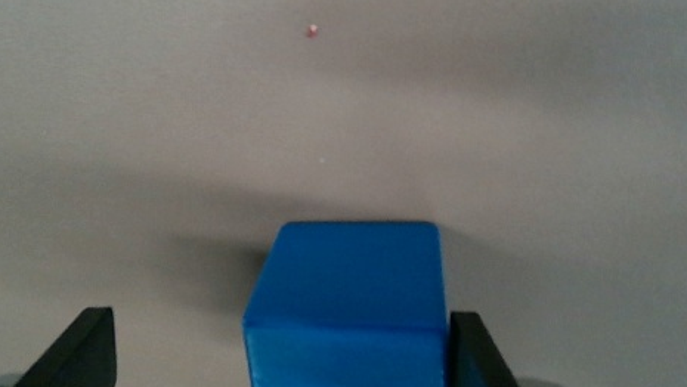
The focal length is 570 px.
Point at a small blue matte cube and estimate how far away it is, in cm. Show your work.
Location: (346, 313)
Endpoints: (247, 346), (445, 346)
Size in the image = 445 - 247 = 198 px
Actual size: about 4.7 cm
Depth = focal length * actual size / size in the image = 570 * 4.7 / 198 = 13.5 cm
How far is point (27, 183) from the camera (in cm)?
19.2
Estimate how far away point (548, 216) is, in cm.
17.1
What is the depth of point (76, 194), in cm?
19.0
